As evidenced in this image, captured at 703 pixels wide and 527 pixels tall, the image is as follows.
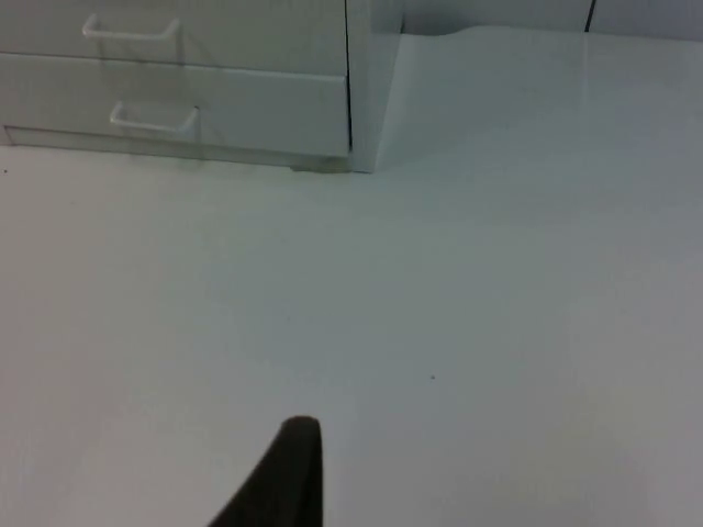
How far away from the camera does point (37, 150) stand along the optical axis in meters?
0.615

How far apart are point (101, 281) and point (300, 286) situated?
152 millimetres

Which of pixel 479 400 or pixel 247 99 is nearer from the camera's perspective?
pixel 479 400

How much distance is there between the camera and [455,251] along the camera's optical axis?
1.716ft

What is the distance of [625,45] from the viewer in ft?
2.275

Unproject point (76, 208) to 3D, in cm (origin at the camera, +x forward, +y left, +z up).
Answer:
(56.6, 23.0, 6.3)

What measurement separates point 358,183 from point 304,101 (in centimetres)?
8.4

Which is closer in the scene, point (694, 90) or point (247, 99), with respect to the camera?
point (247, 99)

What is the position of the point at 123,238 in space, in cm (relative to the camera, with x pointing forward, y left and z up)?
(54.3, 18.3, 3.6)

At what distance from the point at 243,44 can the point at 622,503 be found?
0.404 m

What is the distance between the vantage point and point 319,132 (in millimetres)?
555

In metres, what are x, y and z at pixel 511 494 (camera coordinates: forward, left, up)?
(0.402, -0.096, -0.127)

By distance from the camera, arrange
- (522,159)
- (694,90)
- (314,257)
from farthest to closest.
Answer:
(694,90) → (522,159) → (314,257)

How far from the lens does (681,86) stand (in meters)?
0.647

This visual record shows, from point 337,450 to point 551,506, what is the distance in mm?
132

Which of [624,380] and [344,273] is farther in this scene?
[344,273]

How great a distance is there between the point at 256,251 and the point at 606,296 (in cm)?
26.6

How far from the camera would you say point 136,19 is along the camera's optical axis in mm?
496

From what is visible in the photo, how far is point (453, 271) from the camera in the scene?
511 mm

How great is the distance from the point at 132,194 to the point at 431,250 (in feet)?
0.851

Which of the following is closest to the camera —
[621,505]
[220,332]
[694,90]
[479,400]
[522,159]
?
[621,505]

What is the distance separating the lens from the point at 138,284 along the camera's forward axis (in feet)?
1.680

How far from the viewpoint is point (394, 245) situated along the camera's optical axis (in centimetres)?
53.0
